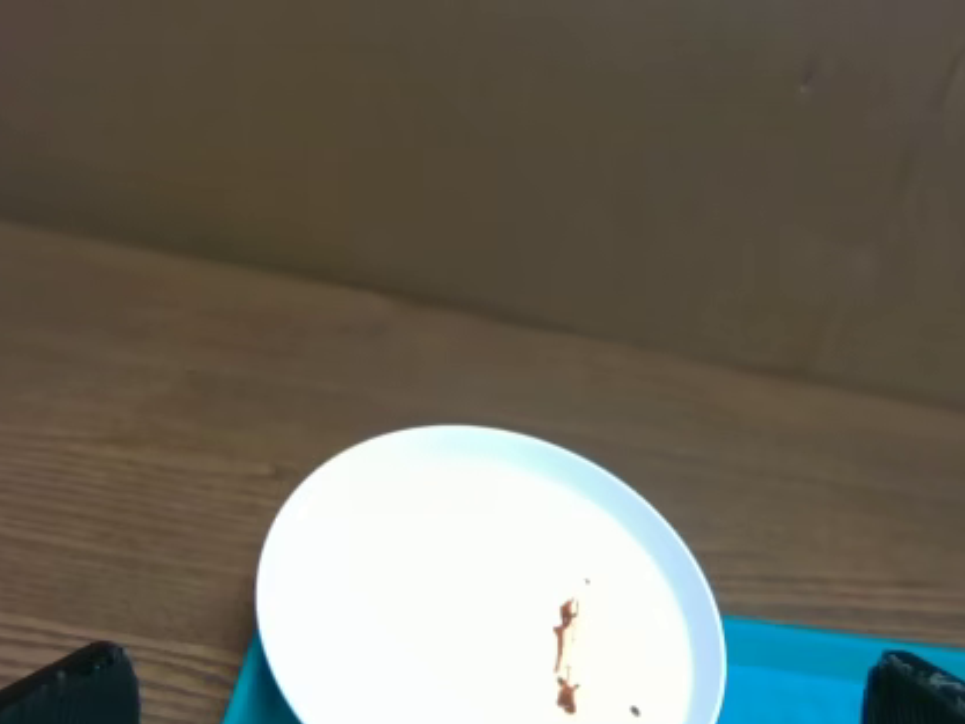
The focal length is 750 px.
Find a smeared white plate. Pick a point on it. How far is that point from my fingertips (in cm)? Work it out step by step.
Where the fingertips would meet: pixel (494, 684), depth ≈ 9.5 cm
Smeared white plate: pixel (447, 530), depth ≈ 33.8 cm
Ahead = object depth - fingertip depth = 33.8 - 9.5 = 24.3 cm
Right of the fingertips ≈ -2.3 cm
Down from the fingertips ≈ 1.7 cm
Straight-line distance = √(ahead² + right² + down²) = √(24.3² + (-2.3)² + 1.7²) = 24.5 cm
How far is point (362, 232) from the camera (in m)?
0.583
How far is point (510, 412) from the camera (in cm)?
48.9
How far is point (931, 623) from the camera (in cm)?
39.5
